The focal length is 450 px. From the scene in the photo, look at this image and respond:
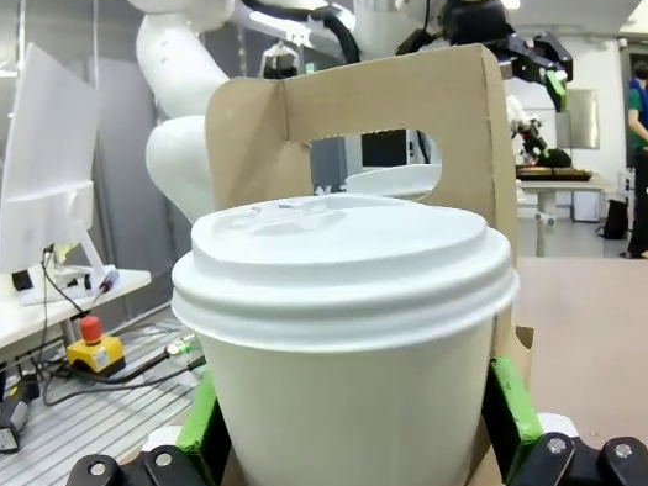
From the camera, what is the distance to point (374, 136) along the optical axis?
10.181 feet

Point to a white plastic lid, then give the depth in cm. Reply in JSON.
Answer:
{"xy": [346, 279], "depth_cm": 7.3}

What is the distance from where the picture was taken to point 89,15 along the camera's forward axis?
2747 mm

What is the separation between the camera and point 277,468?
8.6 centimetres

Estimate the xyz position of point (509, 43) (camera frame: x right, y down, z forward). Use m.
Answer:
(0.184, -0.201, 0.394)

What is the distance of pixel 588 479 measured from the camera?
7.7cm

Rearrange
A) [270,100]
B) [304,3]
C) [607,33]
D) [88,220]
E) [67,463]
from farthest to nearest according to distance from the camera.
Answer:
[607,33] → [88,220] → [304,3] → [67,463] → [270,100]

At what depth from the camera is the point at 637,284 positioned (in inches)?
19.57

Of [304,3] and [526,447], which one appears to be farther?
[304,3]

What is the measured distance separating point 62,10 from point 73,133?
8.161 feet

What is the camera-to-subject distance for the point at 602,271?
1.850ft

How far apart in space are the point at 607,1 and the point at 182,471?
5318mm

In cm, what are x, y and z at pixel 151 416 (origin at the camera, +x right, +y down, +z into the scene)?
(-25.0, 24.7, 58.2)

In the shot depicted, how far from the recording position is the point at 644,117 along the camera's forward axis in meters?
3.195

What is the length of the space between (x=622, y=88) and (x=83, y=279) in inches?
249.95

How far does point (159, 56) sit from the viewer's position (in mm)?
641

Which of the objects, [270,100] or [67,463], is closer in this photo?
[270,100]

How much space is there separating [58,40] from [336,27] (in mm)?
2922
